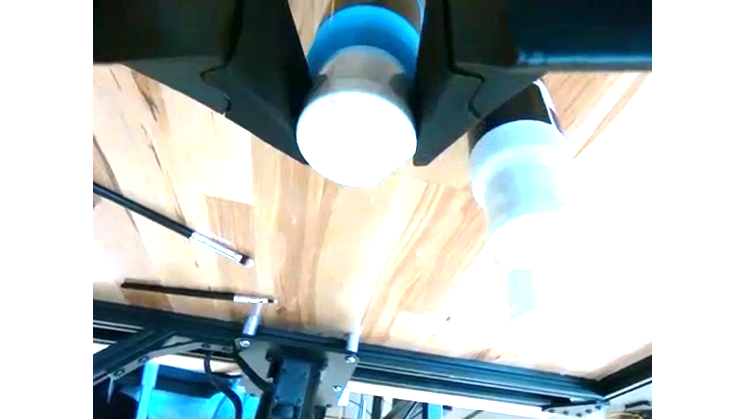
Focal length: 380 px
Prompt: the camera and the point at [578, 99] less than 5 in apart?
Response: no

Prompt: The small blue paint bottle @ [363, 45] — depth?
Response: 3.5 in

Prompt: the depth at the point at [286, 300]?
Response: 14.3 in

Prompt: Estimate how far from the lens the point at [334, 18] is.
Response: 3.7 in

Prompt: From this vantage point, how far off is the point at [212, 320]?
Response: 16.0 in

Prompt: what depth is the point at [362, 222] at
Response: 10.4 in

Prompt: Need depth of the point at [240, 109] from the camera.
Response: 2.9 in

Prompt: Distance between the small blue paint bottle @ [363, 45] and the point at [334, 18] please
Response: 0.6 in

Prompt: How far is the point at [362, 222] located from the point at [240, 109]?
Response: 7.6 in

